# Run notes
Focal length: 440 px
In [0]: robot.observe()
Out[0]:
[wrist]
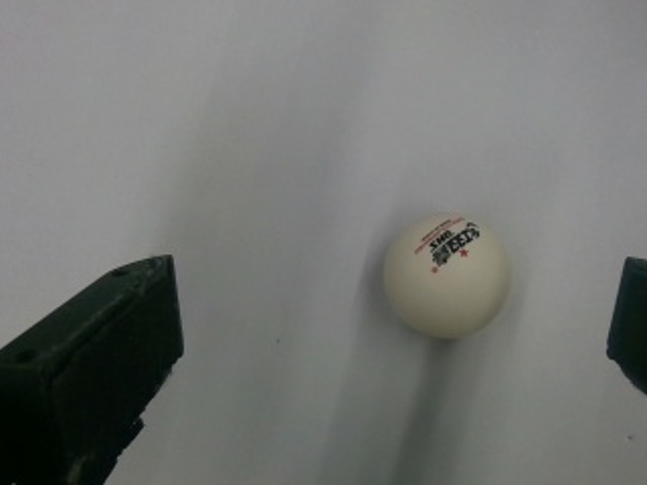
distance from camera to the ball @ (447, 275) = 4.9 inches
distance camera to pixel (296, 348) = 6.8 inches
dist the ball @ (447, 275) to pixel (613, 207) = 3.1 inches
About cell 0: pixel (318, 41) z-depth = 7.4 inches
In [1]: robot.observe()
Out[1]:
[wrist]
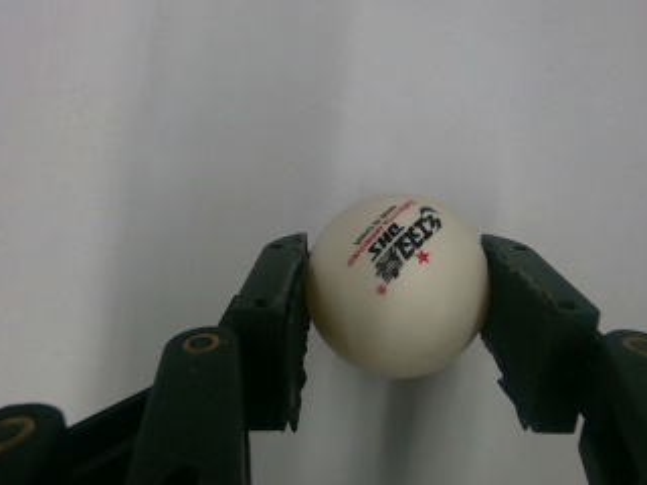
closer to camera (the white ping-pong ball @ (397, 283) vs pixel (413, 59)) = the white ping-pong ball @ (397, 283)
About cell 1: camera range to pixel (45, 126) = 6.2 inches
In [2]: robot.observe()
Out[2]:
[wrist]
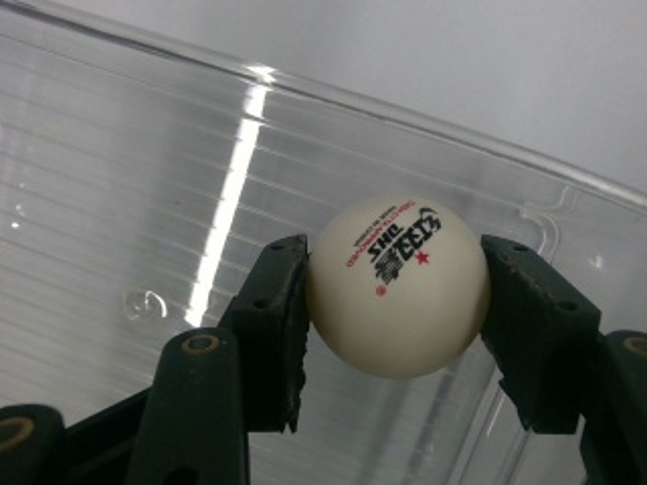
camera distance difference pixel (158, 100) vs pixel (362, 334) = 3.4 inches
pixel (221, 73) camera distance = 6.0 inches
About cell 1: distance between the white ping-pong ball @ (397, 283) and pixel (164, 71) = 4.8 inches
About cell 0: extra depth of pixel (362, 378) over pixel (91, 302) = 3.7 inches
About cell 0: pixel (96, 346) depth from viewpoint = 2.6 inches
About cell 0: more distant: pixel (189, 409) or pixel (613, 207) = pixel (189, 409)
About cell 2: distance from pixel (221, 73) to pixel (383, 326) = 4.7 inches
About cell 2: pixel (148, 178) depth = 6.4 inches
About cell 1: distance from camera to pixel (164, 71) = 5.9 inches
